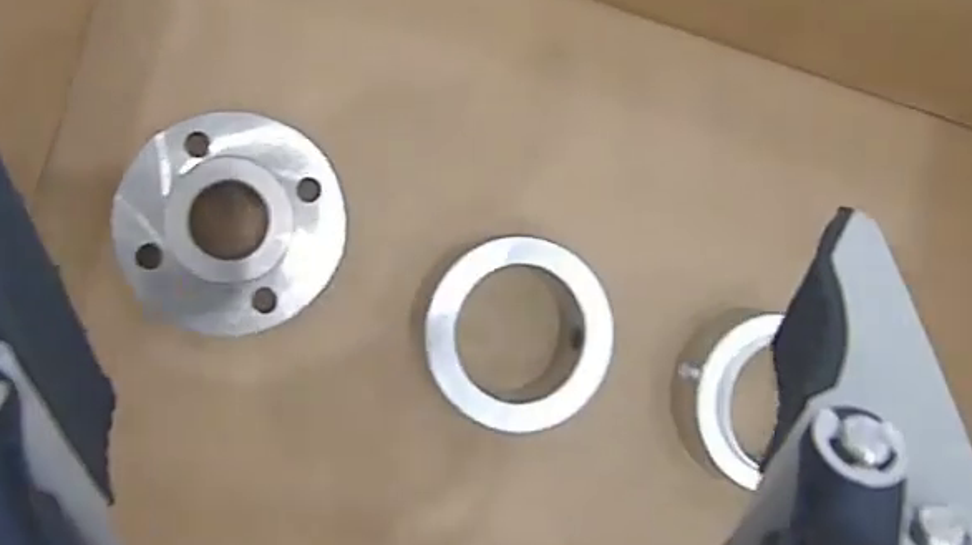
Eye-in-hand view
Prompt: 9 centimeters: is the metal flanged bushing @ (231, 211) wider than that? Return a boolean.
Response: False

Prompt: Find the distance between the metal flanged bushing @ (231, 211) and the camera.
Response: 20.4 centimeters

